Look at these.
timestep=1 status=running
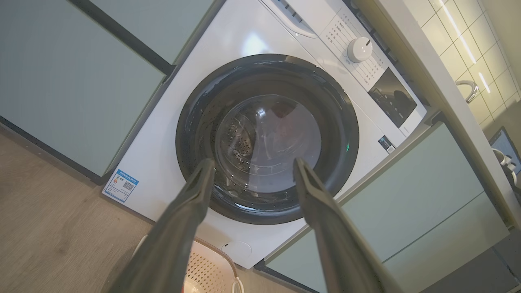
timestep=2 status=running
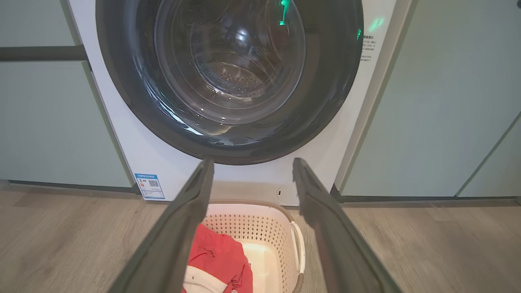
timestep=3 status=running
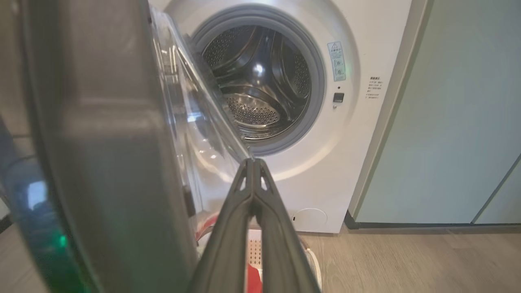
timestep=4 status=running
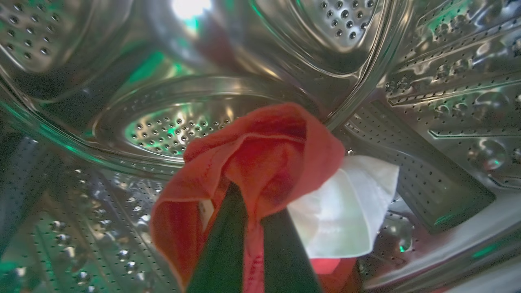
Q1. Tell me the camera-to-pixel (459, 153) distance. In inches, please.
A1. 6.4 inches

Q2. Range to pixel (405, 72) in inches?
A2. 8.4 inches

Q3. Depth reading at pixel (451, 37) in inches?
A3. 6.6 inches

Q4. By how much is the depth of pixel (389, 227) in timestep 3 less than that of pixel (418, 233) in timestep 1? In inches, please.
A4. 4.2 inches

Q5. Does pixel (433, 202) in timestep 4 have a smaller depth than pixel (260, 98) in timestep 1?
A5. yes

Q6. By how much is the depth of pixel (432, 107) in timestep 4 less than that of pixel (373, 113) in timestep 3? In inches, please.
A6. 10.6 inches

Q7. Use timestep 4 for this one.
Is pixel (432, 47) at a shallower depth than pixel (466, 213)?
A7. no

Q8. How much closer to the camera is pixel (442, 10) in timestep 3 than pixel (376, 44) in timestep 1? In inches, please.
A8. 4.2 inches

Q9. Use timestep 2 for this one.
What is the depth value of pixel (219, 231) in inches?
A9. 22.1 inches

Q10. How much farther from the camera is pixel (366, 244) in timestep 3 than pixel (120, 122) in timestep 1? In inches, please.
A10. 5.7 inches

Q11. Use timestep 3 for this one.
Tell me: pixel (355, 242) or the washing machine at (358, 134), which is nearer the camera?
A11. the washing machine at (358, 134)

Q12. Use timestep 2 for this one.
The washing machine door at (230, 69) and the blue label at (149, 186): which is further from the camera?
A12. the blue label

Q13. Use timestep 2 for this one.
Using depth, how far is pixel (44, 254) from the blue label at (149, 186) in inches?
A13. 13.2 inches

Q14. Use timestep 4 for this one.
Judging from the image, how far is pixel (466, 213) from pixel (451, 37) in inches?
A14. 5.8 inches

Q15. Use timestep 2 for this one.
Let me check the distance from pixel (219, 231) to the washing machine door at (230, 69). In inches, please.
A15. 17.0 inches

